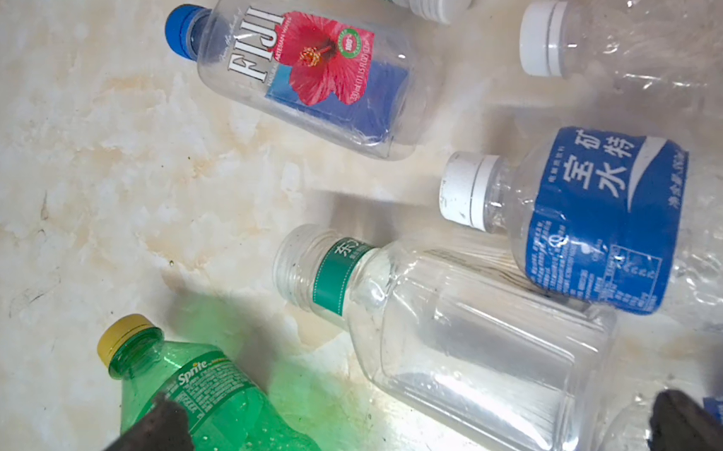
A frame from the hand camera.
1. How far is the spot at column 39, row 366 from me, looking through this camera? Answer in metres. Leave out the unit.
0.418
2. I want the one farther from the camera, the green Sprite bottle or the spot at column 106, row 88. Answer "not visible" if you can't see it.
spot at column 106, row 88
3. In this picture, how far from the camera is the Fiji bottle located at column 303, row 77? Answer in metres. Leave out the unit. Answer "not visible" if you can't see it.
0.229
